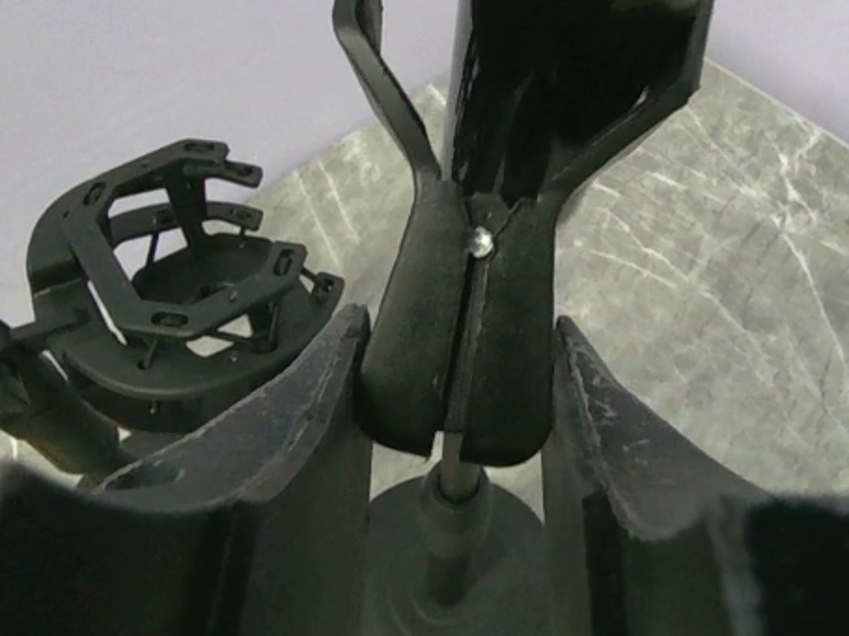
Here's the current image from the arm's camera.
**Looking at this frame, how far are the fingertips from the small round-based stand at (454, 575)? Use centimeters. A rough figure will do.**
Around 25 centimeters, I'd say.

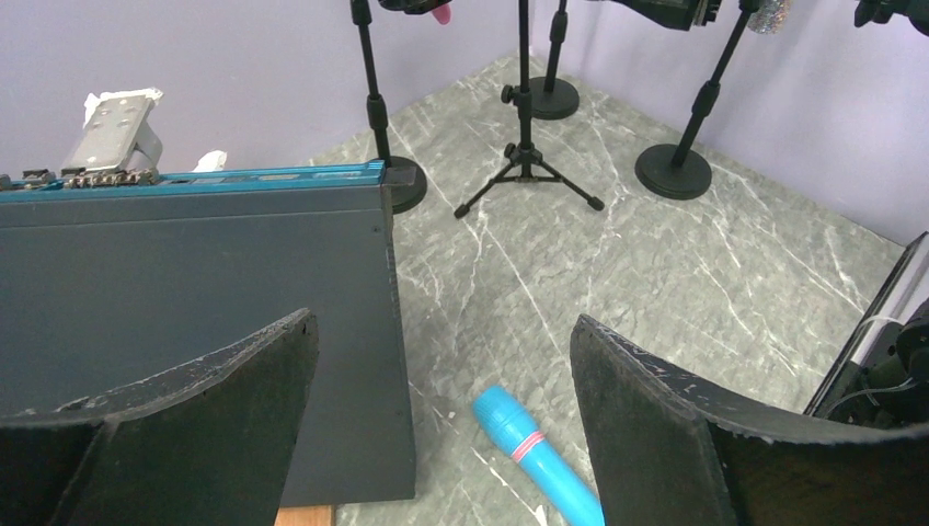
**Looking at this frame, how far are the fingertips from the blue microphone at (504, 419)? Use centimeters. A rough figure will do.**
Around 33 centimeters, I'd say.

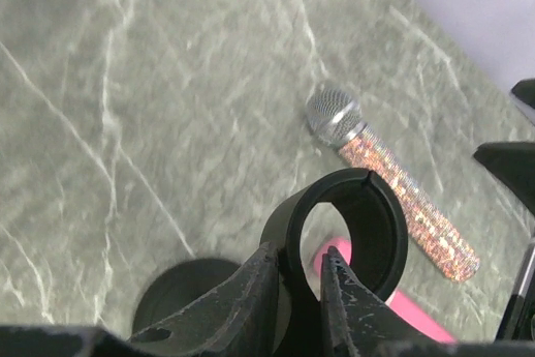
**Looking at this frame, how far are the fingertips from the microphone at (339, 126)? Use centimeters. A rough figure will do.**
Around 27 centimeters, I'd say.

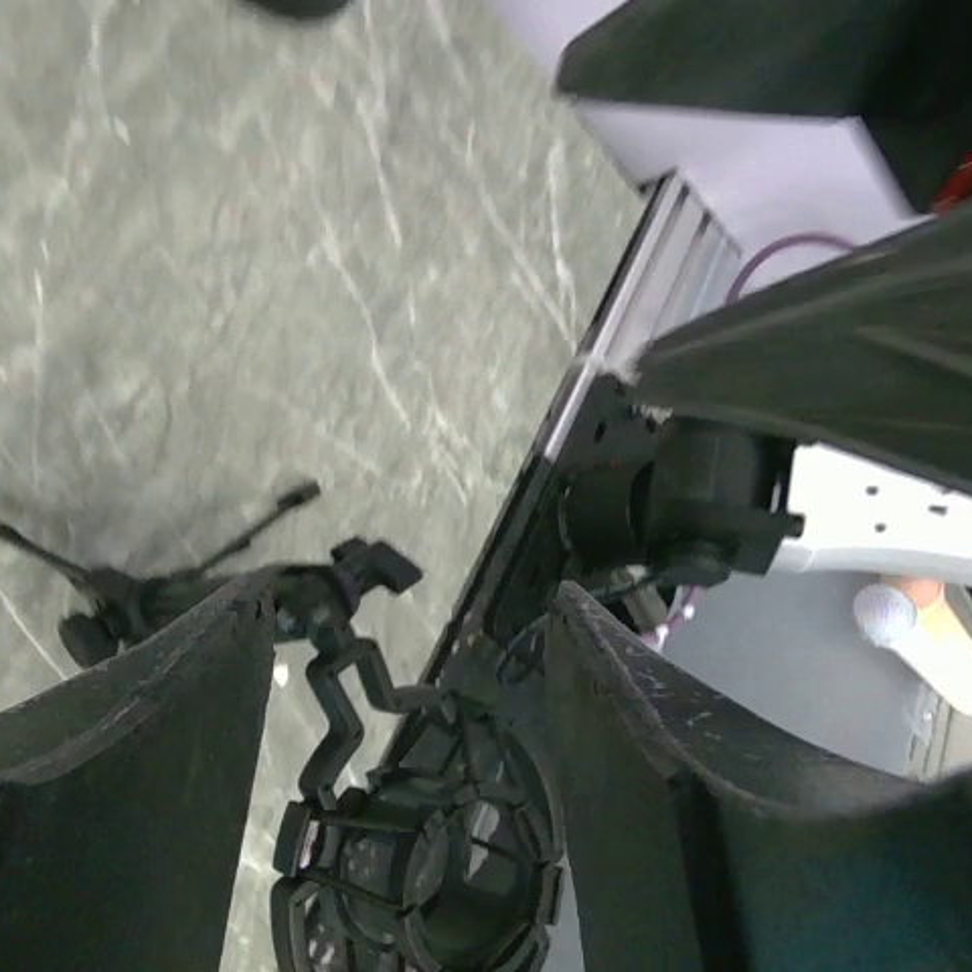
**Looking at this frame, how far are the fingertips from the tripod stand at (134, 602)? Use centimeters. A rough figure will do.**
Around 19 centimeters, I'd say.

